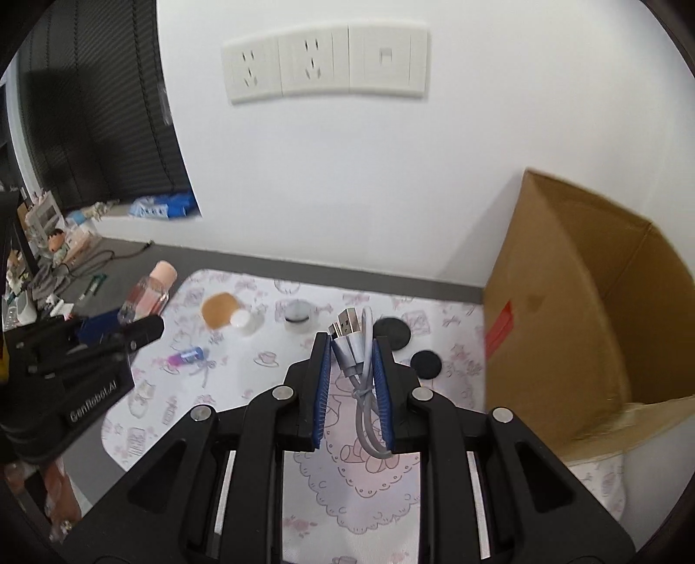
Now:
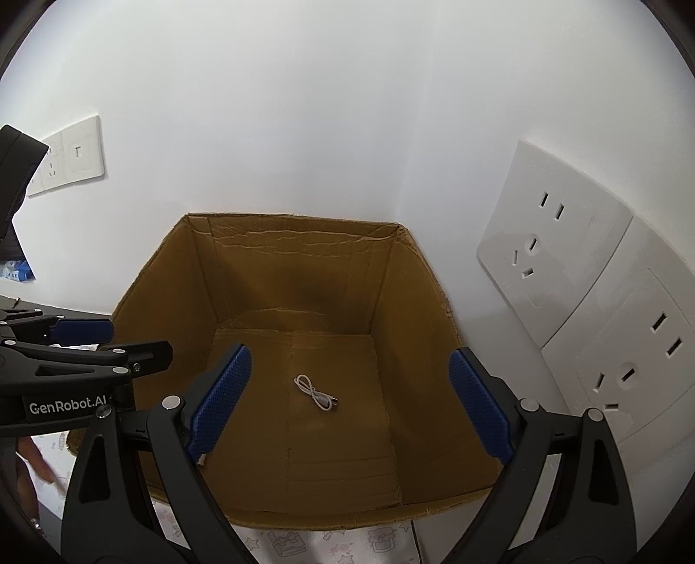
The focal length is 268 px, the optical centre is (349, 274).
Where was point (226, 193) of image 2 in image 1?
[559, 161]
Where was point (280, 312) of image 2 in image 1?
hidden
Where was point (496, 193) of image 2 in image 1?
out of view
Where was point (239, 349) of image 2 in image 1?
on the gripper
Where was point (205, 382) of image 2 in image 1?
on the gripper
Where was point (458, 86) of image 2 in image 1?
out of view
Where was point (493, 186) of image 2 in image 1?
out of view
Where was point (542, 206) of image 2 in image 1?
out of view
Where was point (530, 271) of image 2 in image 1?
out of view
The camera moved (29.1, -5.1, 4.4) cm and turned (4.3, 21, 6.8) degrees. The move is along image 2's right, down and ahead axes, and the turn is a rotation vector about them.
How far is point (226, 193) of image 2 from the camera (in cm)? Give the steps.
Same point in image 1: (559, 161)
Lens distortion: too large to triangulate
Depth ≈ 28.4 cm
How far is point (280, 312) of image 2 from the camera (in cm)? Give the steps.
Same point in image 1: hidden, so can't triangulate
Depth ≈ 39.8 cm
